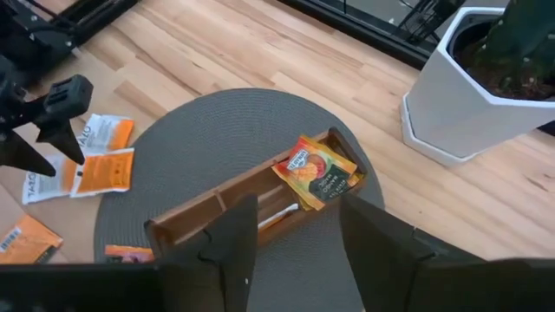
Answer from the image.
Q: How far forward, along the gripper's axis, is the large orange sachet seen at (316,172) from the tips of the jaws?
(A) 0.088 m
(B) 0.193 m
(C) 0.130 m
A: B
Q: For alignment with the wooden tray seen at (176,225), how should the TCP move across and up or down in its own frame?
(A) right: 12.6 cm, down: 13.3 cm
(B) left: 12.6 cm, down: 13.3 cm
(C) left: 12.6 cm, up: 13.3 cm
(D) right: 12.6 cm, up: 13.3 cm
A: B
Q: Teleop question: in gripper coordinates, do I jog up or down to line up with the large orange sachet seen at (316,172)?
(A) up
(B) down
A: B
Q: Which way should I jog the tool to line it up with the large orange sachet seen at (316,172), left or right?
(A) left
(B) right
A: B
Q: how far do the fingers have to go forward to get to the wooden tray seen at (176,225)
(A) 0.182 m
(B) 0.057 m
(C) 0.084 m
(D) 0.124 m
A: A
